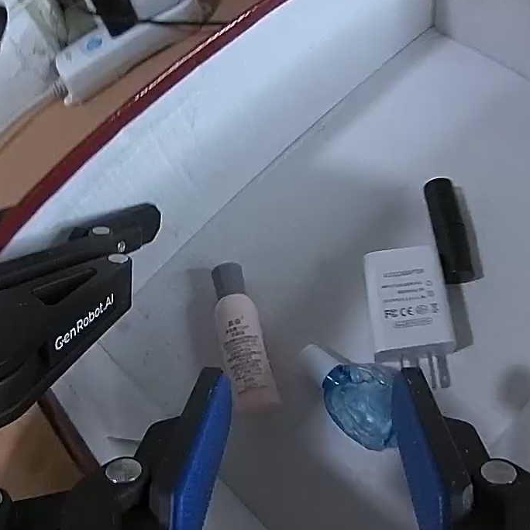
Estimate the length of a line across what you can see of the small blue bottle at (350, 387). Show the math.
Actual span ≈ 2.9 cm
Endpoints: (338, 427), (358, 363)
Span in the image = √((358 - 338)² + (427 - 363)²) = 67 px
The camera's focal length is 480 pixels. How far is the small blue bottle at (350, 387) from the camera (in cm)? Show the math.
Distance = focal length × actual span / span in the image = 480 × 2.9 / 67 = 20.8 cm
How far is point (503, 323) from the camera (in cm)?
21.2
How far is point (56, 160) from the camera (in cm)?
30.5
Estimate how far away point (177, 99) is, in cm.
18.7
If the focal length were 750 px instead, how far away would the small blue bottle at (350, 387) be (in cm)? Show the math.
Distance = focal length × actual span / span in the image = 750 × 2.9 / 67 = 32.5 cm
